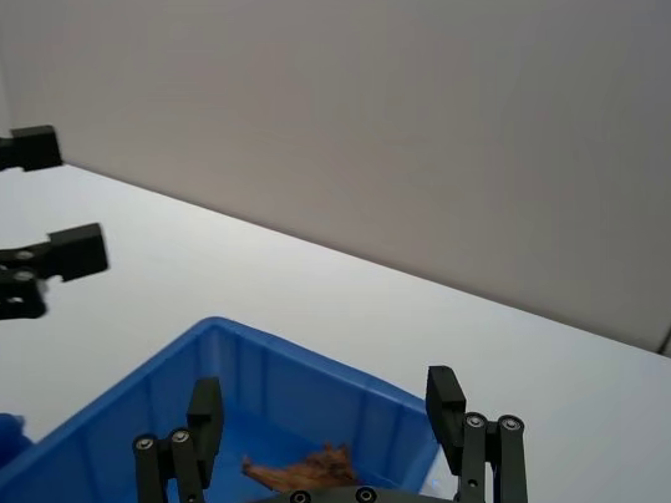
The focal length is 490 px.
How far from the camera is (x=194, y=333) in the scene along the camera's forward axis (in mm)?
329

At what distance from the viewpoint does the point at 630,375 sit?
0.438 m

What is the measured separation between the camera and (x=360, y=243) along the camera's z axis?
58.1cm

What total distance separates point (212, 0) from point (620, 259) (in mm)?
494

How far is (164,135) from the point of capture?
0.648 meters

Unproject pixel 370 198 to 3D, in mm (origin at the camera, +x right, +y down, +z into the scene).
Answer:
(38, -59, 551)

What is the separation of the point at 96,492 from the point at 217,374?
4.26 inches

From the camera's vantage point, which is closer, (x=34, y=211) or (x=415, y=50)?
(x=415, y=50)

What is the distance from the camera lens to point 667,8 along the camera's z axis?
37.5 cm

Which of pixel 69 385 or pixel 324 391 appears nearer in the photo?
pixel 324 391

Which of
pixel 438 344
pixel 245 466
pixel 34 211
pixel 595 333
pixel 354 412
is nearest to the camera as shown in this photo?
pixel 245 466

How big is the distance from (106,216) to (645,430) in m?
0.607

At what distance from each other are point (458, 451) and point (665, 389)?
382 millimetres

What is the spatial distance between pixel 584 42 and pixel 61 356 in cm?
50.2

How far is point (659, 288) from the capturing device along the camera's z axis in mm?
452

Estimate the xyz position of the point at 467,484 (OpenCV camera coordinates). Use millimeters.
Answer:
(33, 59, 124)

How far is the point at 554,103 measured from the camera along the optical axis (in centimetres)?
43.2

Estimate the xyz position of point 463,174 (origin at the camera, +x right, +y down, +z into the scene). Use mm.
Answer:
(126, -76, 493)

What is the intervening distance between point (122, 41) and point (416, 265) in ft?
1.522

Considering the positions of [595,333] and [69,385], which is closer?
[69,385]

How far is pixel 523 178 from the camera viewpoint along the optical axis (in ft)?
1.539

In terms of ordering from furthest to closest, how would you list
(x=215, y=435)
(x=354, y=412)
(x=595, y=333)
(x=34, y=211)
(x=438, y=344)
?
1. (x=34, y=211)
2. (x=595, y=333)
3. (x=438, y=344)
4. (x=354, y=412)
5. (x=215, y=435)

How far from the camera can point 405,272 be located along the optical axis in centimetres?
56.8
